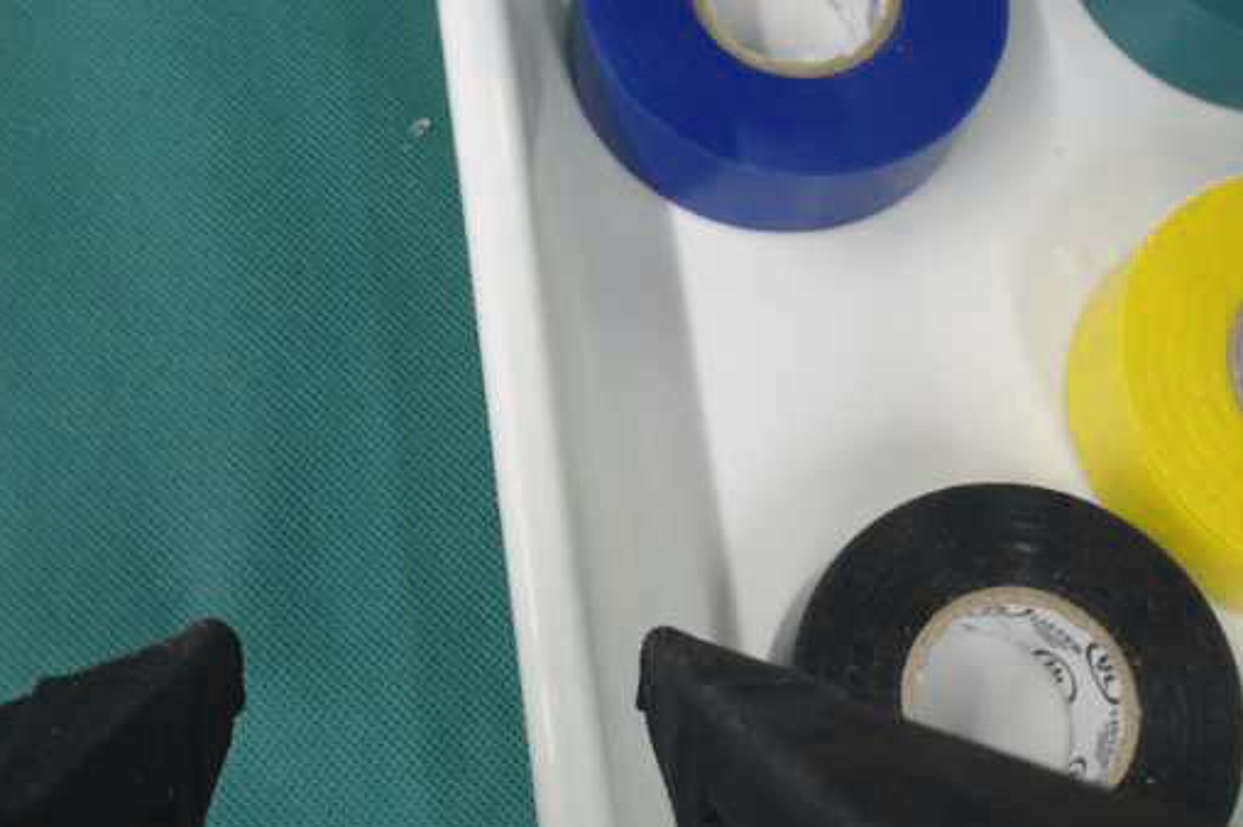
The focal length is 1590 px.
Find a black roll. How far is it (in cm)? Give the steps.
Pixel: (1009, 647)
Edge pixels: (840, 554), (1242, 695)
Apparent size = sqrt((1242 - 840)^2 + (695 - 554)^2) = 426 px
Real size ≈ 6.4 cm
Distance from the camera = focal length * real size / apparent size = 1590 * 6.4 / 426 = 23.9 cm
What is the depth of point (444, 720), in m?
0.255
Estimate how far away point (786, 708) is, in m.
0.122
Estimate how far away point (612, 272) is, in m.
0.274
